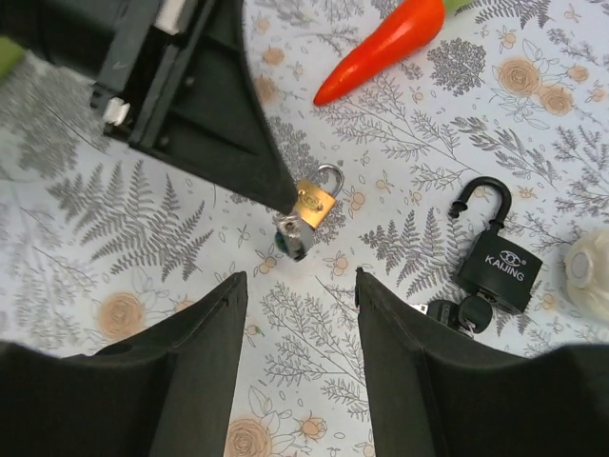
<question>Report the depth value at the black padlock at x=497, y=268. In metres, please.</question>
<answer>The camera is 0.298 metres from the black padlock at x=497, y=268.</answer>
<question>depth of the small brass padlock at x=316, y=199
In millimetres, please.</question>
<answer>I'd estimate 319 millimetres.</answer>
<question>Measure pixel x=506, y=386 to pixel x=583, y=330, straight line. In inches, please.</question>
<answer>Best guess: 14.1 inches.</answer>
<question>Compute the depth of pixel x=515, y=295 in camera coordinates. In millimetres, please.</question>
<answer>Pixel x=515, y=295 sits about 292 millimetres away.</answer>
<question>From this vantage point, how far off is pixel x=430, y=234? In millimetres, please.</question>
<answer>Roughly 328 millimetres.</answer>
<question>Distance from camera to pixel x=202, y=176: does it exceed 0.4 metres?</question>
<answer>nope</answer>
